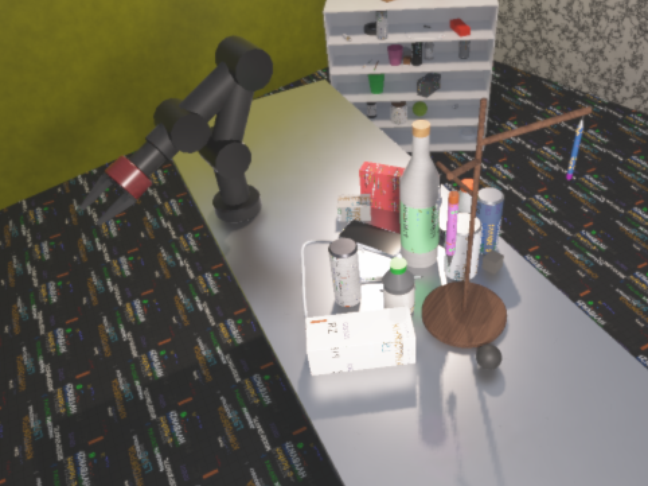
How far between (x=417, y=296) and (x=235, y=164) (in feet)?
1.55

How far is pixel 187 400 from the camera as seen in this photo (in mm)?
2075

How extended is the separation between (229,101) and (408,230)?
0.44m

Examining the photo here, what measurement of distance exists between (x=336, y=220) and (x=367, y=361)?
1.357ft

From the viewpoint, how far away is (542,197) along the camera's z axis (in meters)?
2.73

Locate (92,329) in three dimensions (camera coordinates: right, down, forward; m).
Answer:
(-0.938, 0.351, 2.392)

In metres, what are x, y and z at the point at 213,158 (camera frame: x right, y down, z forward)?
(-0.226, -0.173, 1.210)

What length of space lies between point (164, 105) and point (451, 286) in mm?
673

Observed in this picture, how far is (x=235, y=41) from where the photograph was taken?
45.67 inches

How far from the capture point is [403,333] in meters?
0.94

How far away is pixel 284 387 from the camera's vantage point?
2.07 m

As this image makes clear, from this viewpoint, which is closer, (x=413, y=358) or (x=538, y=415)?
(x=538, y=415)

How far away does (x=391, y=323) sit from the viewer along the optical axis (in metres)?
0.96

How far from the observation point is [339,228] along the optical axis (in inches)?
49.83

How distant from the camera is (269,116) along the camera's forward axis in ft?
5.48

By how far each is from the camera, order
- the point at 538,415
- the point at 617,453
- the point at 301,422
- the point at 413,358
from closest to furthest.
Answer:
the point at 617,453 → the point at 538,415 → the point at 413,358 → the point at 301,422

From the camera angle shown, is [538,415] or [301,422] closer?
[538,415]
